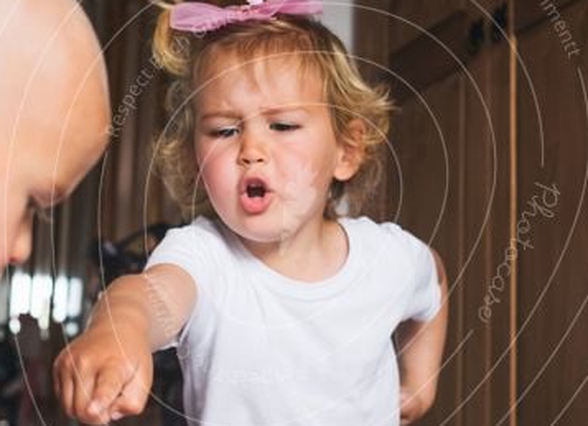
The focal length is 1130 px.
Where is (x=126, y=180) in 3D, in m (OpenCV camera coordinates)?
(-0.10, -0.02, 0.69)

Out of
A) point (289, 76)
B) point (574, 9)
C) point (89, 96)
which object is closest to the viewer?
point (89, 96)

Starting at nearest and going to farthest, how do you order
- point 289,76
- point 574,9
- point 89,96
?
point 89,96
point 289,76
point 574,9

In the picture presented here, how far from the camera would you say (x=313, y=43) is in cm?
69

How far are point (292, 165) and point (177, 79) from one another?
0.08 meters

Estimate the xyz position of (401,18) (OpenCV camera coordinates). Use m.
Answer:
(0.07, -0.13, 0.79)

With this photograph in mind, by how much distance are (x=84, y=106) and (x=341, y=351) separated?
0.82 feet

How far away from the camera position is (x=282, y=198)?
672mm

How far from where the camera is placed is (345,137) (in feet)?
2.27

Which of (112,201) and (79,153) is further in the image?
(112,201)

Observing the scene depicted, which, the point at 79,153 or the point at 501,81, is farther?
the point at 501,81

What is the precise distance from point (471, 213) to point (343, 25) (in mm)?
154

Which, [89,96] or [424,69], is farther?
[424,69]

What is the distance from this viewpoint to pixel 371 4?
2.52ft

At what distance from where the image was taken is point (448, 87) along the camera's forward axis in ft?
2.61

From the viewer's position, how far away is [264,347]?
69 cm

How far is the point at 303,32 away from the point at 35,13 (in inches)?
8.6

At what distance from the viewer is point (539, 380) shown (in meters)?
0.77

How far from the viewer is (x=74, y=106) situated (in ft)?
1.74

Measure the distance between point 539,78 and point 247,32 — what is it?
23 centimetres

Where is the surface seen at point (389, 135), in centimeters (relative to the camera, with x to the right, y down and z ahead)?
(6, -5, 73)

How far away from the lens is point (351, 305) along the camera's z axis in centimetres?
70

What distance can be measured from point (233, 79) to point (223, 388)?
0.61 feet
